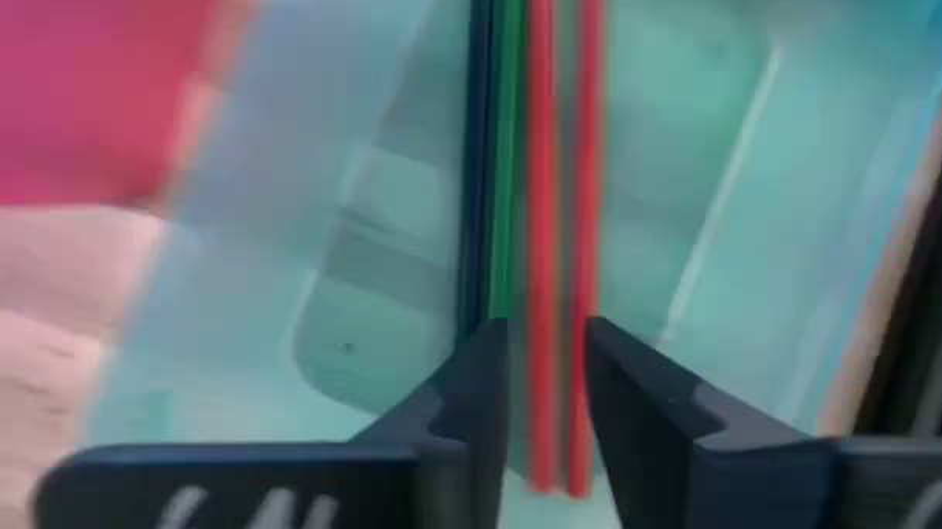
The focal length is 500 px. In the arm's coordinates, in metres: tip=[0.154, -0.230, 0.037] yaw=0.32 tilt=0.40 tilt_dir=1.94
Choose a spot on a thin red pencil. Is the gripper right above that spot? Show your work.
Thin red pencil: pixel (596, 11)
Spot straight below the gripper: (541, 316)
Error right in the image: about 0.017 m
Error up in the image: about 0.098 m
Image right, in the arm's axes = (cos(yaw), sin(yaw)) = (cos(0.32), sin(0.32)) = (0.949, 0.315)
Image up, in the arm's axes = (-sin(yaw), cos(yaw)) = (-0.315, 0.949)
Move = error right * image right + error up * image up = 0.017 * (0.949, 0.315) + 0.098 * (-0.315, 0.949) = (-0.015, 0.098) m
Goal = tip + move = (0.154, -0.230) + (-0.015, 0.098) = (0.139, -0.132) m
Distance to move = sqrt((-0.015)^2 + 0.098^2) = 0.099 m
Lined up (within 0.02 m)? 0.099 >= 0.02, so no
